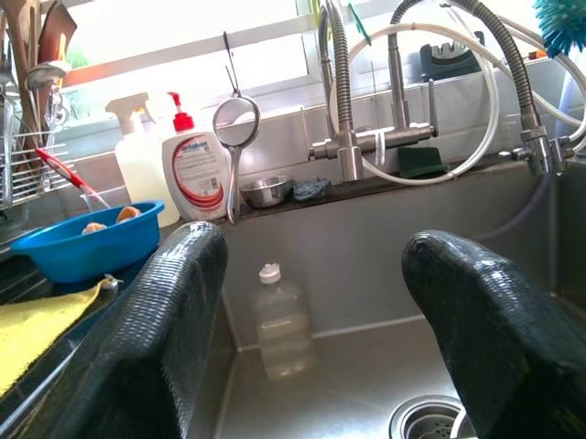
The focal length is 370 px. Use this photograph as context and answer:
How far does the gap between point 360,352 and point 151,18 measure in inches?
25.04

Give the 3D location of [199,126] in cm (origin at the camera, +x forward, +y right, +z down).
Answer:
(54.5, -14.5, -13.6)

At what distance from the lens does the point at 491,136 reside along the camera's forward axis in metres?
0.53

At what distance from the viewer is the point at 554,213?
53.0cm

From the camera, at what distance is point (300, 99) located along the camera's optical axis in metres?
0.63

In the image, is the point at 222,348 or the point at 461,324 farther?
the point at 222,348

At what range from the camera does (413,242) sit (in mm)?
101

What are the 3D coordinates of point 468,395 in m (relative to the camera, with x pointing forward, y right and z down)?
(0.074, 0.035, 0.036)

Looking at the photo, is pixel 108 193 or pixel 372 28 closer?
pixel 372 28

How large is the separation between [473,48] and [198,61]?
0.40 metres

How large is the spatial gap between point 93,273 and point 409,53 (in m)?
0.56

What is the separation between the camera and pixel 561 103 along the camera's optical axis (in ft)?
1.72

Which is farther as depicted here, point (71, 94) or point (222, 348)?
point (71, 94)

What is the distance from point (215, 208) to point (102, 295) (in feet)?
0.73

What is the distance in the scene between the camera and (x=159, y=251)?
78mm

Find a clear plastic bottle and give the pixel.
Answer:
(280, 320)

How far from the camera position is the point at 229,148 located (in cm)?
55.7

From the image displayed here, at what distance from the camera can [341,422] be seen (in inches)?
17.30
